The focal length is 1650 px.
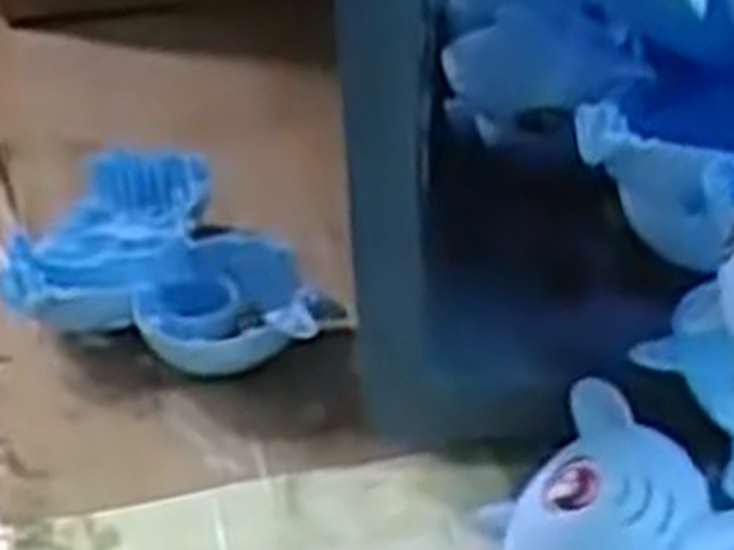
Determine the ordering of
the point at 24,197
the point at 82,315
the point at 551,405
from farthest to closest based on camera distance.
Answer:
the point at 24,197 → the point at 82,315 → the point at 551,405

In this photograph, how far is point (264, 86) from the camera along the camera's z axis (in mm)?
865

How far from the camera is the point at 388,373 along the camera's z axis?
0.560 meters

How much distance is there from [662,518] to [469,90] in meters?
0.187

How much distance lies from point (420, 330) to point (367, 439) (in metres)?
0.044

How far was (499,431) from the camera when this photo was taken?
0.565 m

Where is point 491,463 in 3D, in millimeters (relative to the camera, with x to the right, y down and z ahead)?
(42, 64, 561)

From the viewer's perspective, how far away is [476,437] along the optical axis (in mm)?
566

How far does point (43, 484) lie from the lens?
0.572 m

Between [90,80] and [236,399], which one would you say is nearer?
[236,399]

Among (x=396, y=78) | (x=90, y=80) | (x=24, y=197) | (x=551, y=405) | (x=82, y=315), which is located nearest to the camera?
(x=396, y=78)

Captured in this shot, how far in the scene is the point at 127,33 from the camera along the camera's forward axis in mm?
962

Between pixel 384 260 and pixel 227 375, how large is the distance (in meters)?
0.096

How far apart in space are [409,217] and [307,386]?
103 mm

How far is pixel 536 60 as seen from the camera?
1.862 ft

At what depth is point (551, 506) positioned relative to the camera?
0.500 metres

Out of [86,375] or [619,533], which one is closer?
[619,533]

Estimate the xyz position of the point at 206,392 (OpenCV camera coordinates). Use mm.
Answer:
(-58, 43, 602)

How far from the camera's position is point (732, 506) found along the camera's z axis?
0.488 meters

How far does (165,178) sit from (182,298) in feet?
0.282

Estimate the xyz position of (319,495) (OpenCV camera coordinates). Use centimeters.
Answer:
(-1.6, 7.5, 55.8)

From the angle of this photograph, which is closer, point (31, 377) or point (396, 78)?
point (396, 78)

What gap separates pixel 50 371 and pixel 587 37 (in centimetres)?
23.3
